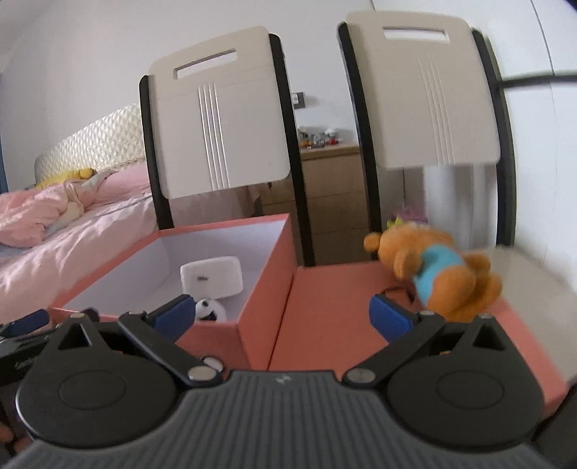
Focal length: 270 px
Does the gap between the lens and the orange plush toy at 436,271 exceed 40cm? No.
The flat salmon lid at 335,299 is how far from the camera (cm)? 35.0
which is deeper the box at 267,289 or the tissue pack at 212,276 tissue pack
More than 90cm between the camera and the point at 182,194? No.
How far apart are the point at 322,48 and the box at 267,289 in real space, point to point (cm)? 130.8
